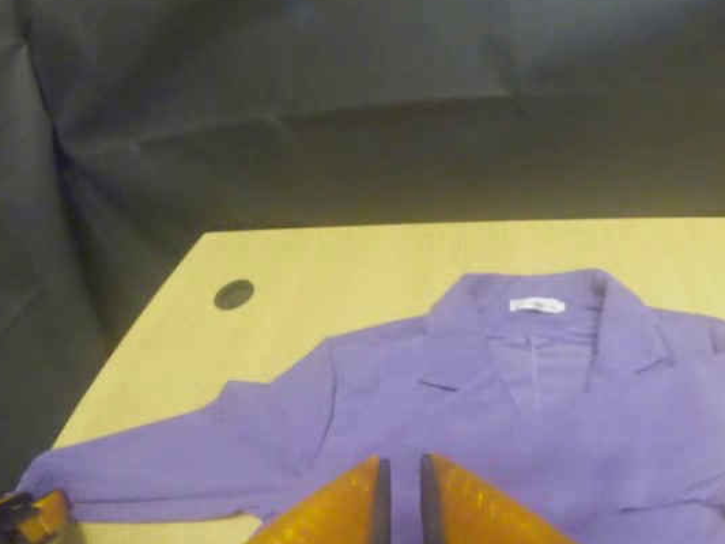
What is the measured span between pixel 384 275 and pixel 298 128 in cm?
25.1

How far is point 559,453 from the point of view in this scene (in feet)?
0.859

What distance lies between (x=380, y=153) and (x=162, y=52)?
363 millimetres

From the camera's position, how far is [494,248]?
0.530 meters

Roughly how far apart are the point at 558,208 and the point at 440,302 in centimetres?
24.7

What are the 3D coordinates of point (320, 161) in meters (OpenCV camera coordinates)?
(-0.060, -0.173, 0.586)

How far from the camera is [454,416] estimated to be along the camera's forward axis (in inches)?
12.98

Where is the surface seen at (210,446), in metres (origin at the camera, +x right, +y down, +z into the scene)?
(-0.144, 0.182, 0.359)

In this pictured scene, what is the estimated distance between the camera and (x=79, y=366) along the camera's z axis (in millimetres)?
976

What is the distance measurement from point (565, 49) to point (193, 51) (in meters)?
0.471

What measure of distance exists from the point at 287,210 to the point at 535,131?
1.275 ft

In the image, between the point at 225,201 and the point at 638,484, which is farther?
the point at 225,201

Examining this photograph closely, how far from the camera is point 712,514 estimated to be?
187mm

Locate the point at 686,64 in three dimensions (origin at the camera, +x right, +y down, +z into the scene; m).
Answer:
(0.346, -0.258, 0.326)

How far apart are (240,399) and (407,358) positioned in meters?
0.171

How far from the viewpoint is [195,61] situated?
50.7 cm

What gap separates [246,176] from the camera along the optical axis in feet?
2.086

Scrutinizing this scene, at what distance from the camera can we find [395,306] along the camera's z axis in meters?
0.483

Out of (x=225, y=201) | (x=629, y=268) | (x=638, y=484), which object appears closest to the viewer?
(x=638, y=484)

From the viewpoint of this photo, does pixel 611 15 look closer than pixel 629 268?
Yes

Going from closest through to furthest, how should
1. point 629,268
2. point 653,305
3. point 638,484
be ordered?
1. point 638,484
2. point 653,305
3. point 629,268

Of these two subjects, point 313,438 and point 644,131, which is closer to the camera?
point 313,438

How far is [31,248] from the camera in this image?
2.449ft
